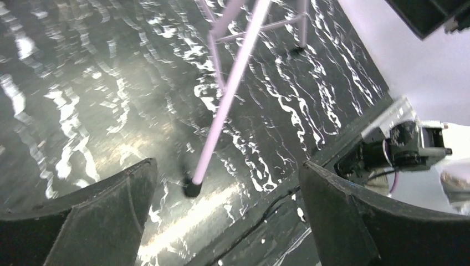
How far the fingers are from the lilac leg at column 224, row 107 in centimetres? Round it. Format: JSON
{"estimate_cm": 14}
